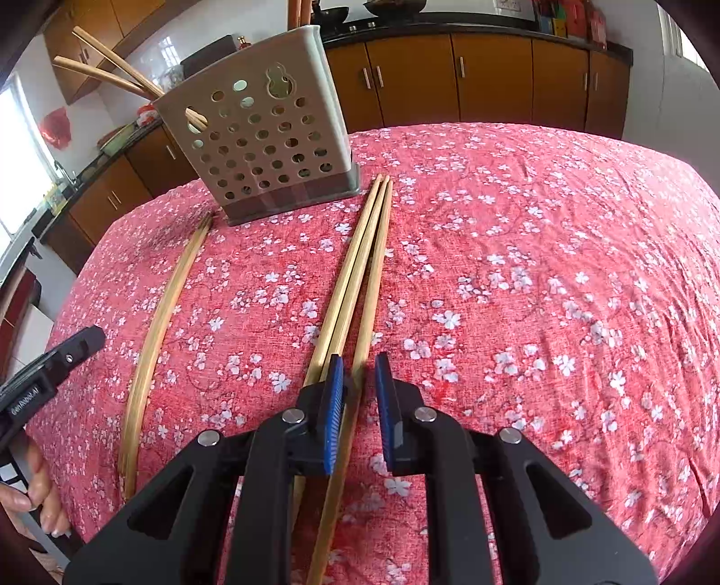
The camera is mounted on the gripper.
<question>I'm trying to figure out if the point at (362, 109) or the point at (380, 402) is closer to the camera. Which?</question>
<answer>point at (380, 402)</answer>
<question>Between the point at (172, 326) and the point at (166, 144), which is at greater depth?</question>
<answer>point at (166, 144)</answer>
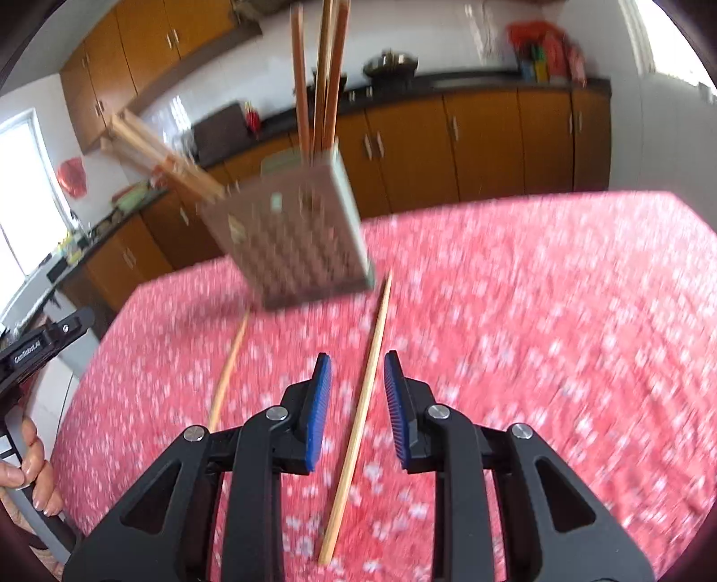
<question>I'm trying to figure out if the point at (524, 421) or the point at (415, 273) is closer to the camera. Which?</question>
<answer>point at (524, 421)</answer>
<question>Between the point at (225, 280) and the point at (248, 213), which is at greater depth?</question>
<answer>point at (225, 280)</answer>
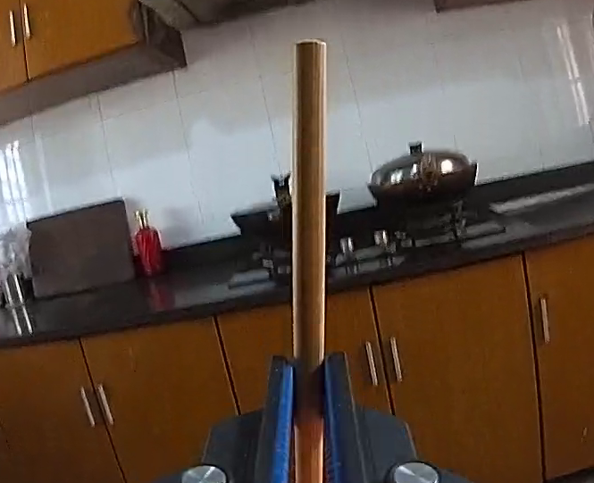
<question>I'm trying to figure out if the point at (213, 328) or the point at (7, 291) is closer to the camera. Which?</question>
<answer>point at (213, 328)</answer>
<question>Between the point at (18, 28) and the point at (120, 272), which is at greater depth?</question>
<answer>point at (120, 272)</answer>
